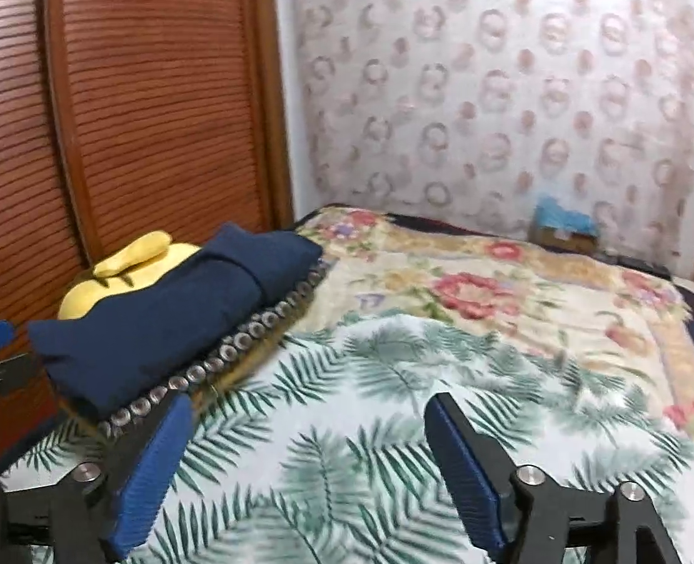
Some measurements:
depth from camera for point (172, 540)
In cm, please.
22.2

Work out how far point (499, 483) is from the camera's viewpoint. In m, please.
0.076

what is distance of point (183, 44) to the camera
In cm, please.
84.4

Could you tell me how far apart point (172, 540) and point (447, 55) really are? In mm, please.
2060

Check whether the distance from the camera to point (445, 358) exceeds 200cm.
nope

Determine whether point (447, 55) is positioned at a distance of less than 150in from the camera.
yep

